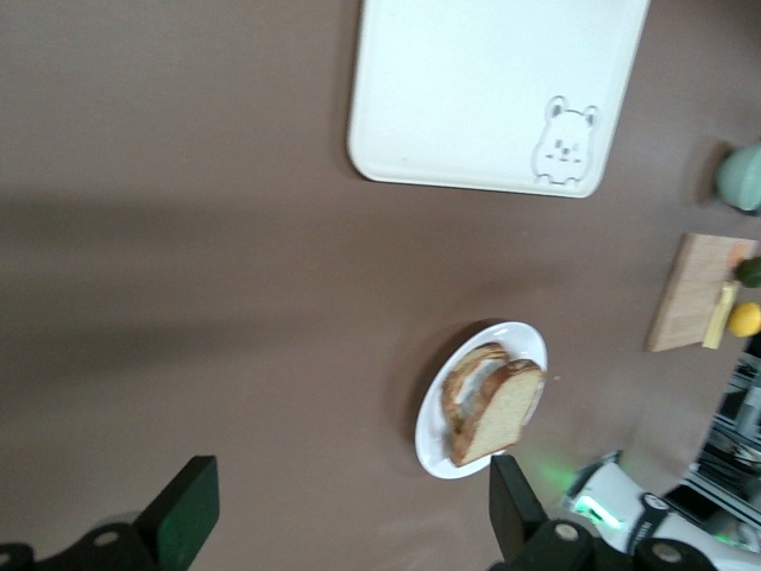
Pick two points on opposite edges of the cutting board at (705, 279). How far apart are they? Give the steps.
True size: about 23.8 cm
Endpoints: (683, 345), (721, 236)
Size in pixels = sqrt((721 - 683)^2 + (345 - 236)^2) = 115 px
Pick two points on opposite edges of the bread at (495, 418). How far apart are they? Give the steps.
True size: about 14.6 cm
Endpoints: (469, 462), (530, 361)
Size in pixels = sqrt((530 - 469)^2 + (462 - 361)^2) = 118 px
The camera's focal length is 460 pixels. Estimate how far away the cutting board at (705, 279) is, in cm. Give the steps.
Distance = focal length * true size / size in pixels = 460 * 23.8 / 115 = 95.2 cm
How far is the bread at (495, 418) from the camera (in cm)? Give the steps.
Distance = focal length * true size / size in pixels = 460 * 14.6 / 118 = 56.9 cm
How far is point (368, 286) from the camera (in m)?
0.453
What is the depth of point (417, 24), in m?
0.391
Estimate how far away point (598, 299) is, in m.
0.726
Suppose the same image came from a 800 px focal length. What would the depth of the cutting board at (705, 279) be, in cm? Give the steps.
Distance = focal length * true size / size in pixels = 800 * 23.8 / 115 = 165.6 cm
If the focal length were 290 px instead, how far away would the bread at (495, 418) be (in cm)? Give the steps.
Distance = focal length * true size / size in pixels = 290 * 14.6 / 118 = 35.9 cm
